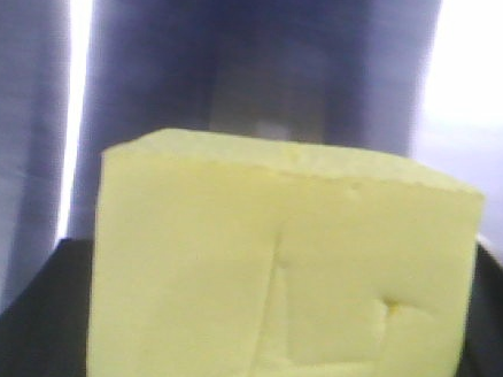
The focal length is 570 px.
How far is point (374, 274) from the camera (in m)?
0.081
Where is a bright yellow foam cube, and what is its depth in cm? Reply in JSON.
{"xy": [278, 278], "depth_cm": 7.9}
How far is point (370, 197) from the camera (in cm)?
8.1
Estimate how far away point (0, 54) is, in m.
0.210
